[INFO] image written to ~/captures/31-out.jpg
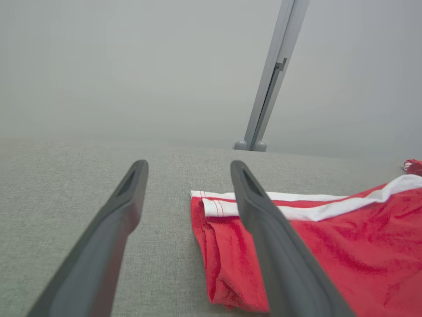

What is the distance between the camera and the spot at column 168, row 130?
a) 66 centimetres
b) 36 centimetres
a)
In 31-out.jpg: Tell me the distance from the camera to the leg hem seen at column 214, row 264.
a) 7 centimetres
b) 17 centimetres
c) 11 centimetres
b)
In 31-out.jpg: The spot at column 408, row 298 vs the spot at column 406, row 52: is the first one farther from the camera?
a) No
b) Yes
a)
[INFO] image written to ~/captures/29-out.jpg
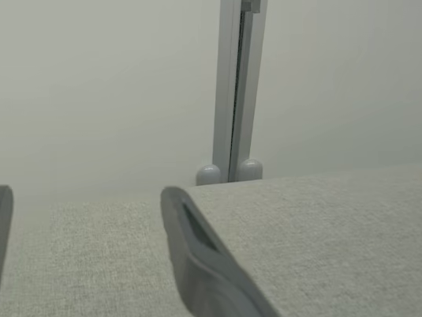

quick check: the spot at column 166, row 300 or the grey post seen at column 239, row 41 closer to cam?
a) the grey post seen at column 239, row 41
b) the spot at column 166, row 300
b)
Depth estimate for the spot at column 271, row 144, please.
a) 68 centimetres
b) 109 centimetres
a)
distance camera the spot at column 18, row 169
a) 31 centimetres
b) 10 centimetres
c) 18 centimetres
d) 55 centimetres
d)
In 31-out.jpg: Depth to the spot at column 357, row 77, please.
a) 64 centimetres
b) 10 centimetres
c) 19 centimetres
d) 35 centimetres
a)
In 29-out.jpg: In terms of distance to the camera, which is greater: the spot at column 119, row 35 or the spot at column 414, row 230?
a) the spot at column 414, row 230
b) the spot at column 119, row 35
b)
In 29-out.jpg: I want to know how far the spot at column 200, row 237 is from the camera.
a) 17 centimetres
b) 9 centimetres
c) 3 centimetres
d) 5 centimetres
b)
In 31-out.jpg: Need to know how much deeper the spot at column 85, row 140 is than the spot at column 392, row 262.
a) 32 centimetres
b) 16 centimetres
b)
